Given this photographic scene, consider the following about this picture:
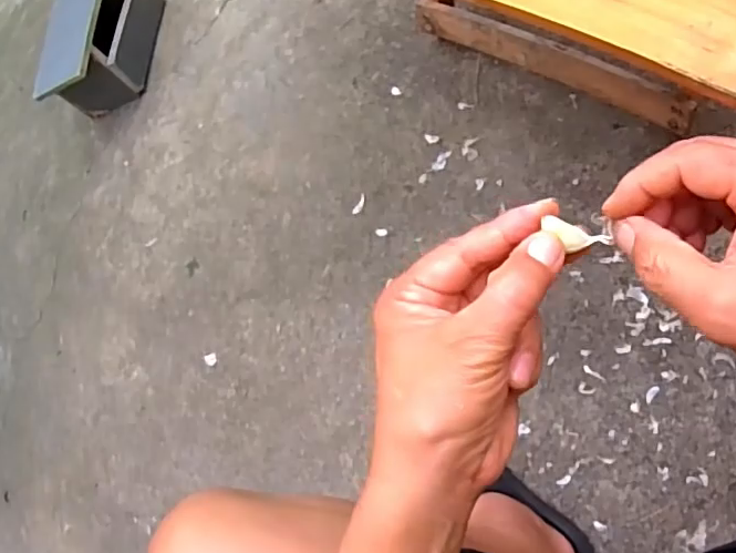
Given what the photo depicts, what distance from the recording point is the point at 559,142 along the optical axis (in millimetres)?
824

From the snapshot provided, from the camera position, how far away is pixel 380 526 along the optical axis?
30.6cm

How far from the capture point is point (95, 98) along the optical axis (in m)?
1.179

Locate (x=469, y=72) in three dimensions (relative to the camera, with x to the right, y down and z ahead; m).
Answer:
(0.121, -0.279, 0.901)

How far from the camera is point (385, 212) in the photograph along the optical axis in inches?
36.40

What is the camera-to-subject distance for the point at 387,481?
0.304m

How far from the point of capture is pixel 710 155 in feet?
0.818

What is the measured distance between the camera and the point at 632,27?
11.15 inches

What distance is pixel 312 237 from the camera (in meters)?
0.978

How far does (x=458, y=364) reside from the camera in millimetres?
293

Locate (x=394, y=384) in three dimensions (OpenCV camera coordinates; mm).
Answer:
(12, 48, 305)
